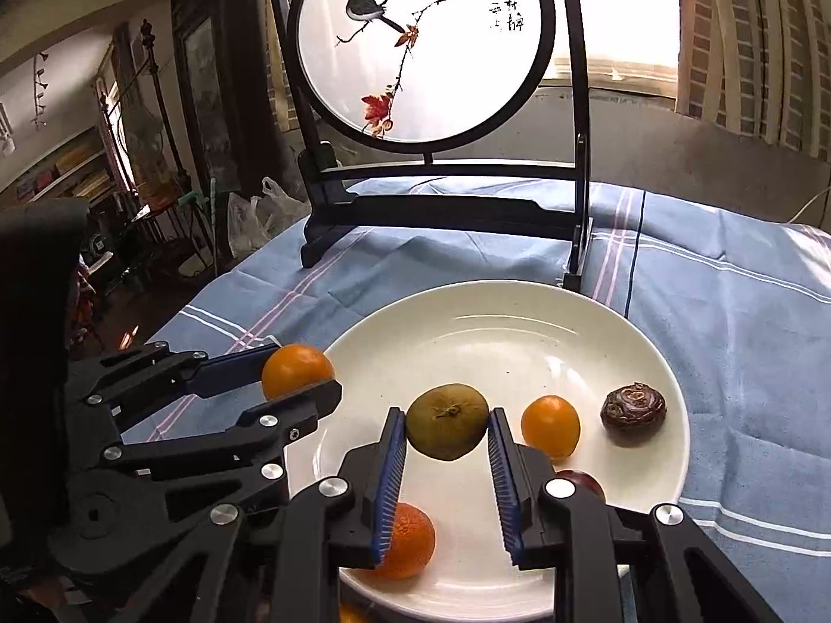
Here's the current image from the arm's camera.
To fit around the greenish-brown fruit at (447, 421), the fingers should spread 2.6 cm.
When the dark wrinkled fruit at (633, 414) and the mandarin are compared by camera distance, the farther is the dark wrinkled fruit.
